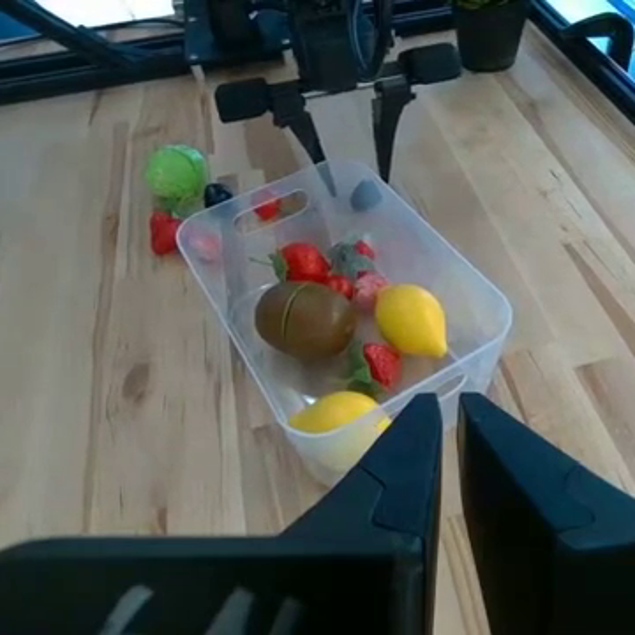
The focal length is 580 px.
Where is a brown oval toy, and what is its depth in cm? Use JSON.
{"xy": [304, 314], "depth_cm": 35.7}
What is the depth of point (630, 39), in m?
0.651
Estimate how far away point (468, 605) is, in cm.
29.6
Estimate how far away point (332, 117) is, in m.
0.594
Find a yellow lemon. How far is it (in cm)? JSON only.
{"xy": [410, 309], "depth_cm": 33.1}
